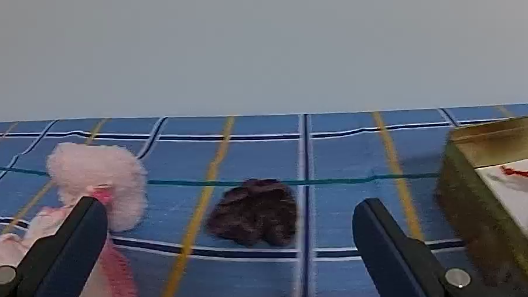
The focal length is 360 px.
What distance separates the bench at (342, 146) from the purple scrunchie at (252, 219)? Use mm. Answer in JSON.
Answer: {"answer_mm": 130}
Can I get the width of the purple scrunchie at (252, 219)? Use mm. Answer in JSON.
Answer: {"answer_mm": 58}
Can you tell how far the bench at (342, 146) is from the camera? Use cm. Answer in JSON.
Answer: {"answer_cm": 31.7}
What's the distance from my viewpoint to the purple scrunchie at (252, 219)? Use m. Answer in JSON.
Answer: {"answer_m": 0.227}
